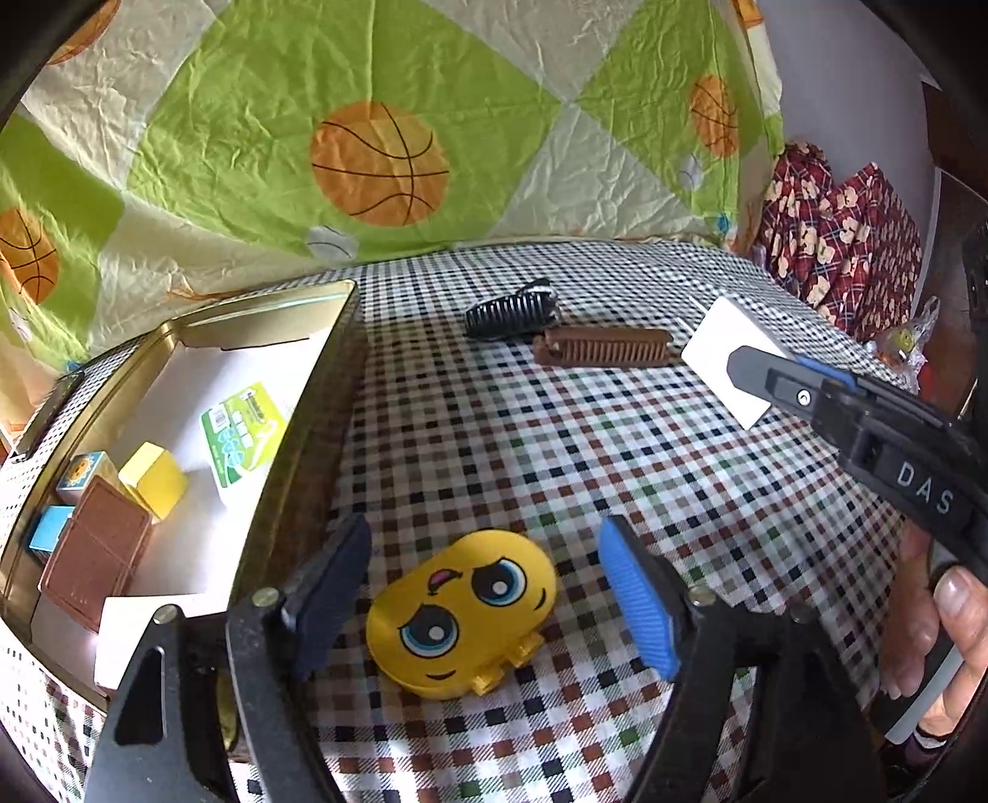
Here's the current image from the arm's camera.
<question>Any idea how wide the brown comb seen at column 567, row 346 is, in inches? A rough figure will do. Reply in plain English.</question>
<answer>The real-world width of the brown comb seen at column 567, row 346 is close to 1 inch.</answer>
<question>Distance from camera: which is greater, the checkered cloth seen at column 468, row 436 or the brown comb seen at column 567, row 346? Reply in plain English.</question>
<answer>Between the brown comb seen at column 567, row 346 and the checkered cloth seen at column 468, row 436, the one that lies farther from the camera is the brown comb.</answer>
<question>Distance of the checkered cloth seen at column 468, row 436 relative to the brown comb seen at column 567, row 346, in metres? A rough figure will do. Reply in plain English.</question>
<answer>Between the brown comb seen at column 567, row 346 and the checkered cloth seen at column 468, row 436, the distance is 0.10 metres.</answer>
